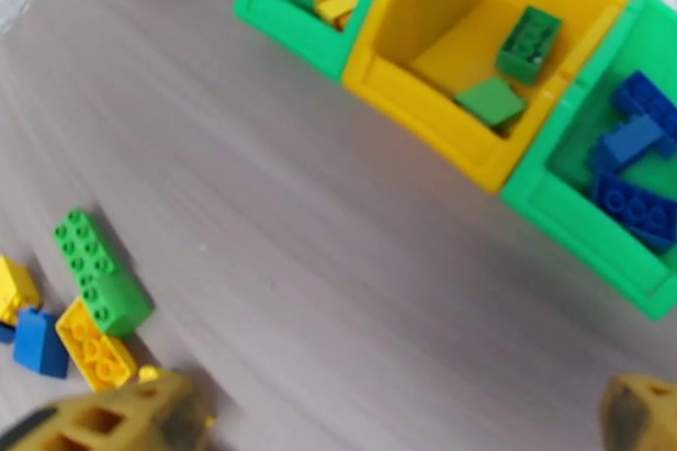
From the camera's view, which side of the gripper, left or right, is the same side the green brick located at (526, 49) is on? Answer in JSON.
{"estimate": "right"}
Tap the small yellow brick located at (334, 6) on its left side, camera view. Does the small yellow brick located at (334, 6) end up farther or closer, relative to the green brick located at (526, 49)? Answer in JSON.
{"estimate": "closer"}
